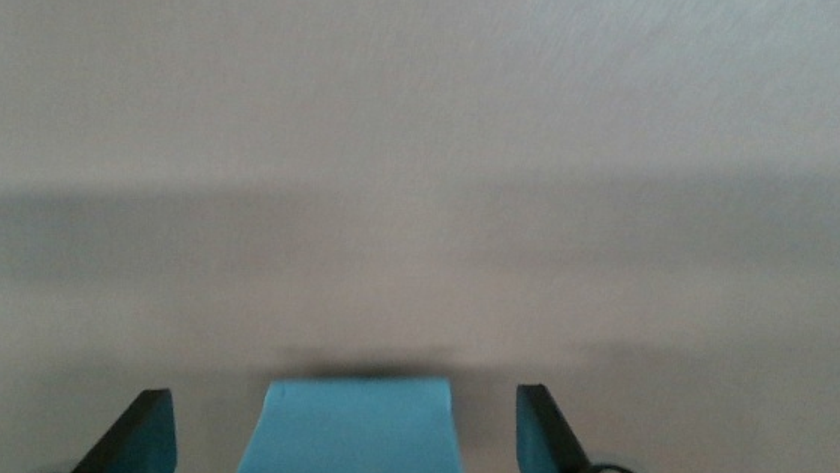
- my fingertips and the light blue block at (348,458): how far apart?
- 1.7 cm.
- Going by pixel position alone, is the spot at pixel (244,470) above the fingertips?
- No.
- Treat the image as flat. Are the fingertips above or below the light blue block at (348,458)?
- Above.
